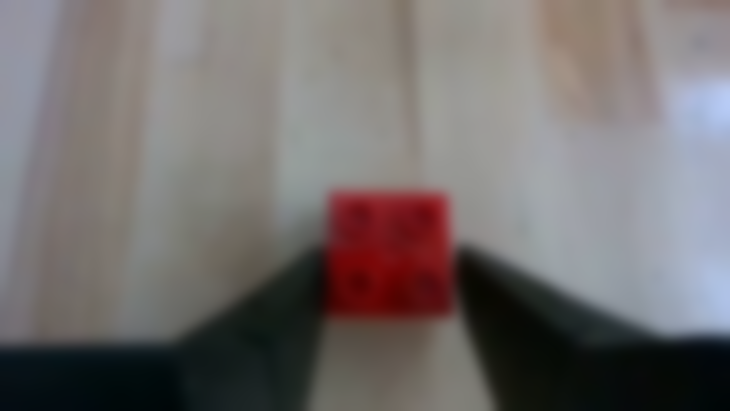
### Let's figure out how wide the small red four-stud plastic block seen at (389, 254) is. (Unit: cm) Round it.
I'd put it at 3cm.

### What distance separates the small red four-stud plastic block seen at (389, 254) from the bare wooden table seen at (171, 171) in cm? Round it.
Around 7cm.

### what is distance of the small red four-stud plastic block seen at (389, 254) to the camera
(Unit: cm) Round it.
I'd estimate 9cm.

